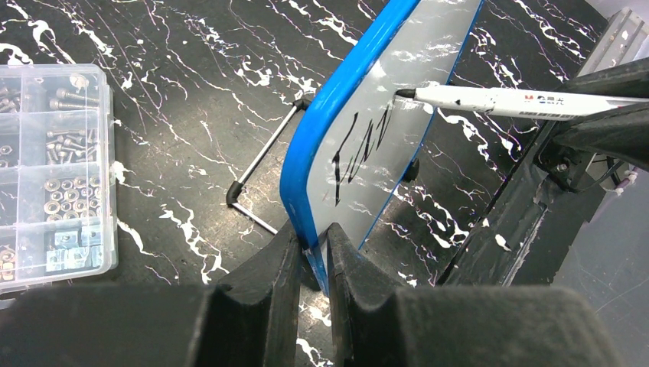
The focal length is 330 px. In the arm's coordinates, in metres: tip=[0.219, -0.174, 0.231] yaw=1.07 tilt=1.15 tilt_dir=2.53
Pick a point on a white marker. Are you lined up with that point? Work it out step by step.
White marker: at (555, 106)
Going straight down, the gripper lands at: (313, 226)
Offset right in the image ≈ 0.078 m
Offset up in the image ≈ 0.038 m
Image right, in the arm's axes = (cos(yaw), sin(yaw)) = (cos(1.07), sin(1.07)) = (0.480, 0.877)
Image up, in the arm's axes = (-sin(yaw), cos(yaw)) = (-0.877, 0.480)
Move = offset right × image right + offset up × image up = 0.078 × (0.480, 0.877) + 0.038 × (-0.877, 0.480) = (0.004, 0.087) m
Target = tip + move = (0.219, -0.174) + (0.004, 0.087) = (0.223, -0.087) m
Distance to move = √(0.004² + 0.087²) = 0.087 m
Lined up (within 0.02 m)? 0.087 ≥ 0.02, so no
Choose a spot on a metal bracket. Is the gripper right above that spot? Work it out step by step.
Metal bracket: at (235, 206)
Going straight down, the gripper lands at: (313, 226)
Offset right in the image ≈ -0.038 m
Offset up in the image ≈ 0.051 m
Image right, in the arm's axes = (cos(yaw), sin(yaw)) = (cos(1.07), sin(1.07)) = (0.480, 0.877)
Image up, in the arm's axes = (-sin(yaw), cos(yaw)) = (-0.877, 0.480)
Move = offset right × image right + offset up × image up = -0.038 × (0.480, 0.877) + 0.051 × (-0.877, 0.480) = (-0.063, -0.009) m
Target = tip + move = (0.219, -0.174) + (-0.063, -0.009) = (0.156, -0.183) m
Distance to move = √((-0.063)² + (-0.009)²) = 0.064 m
Lined up (within 0.02 m)? 0.064 ≥ 0.02, so no
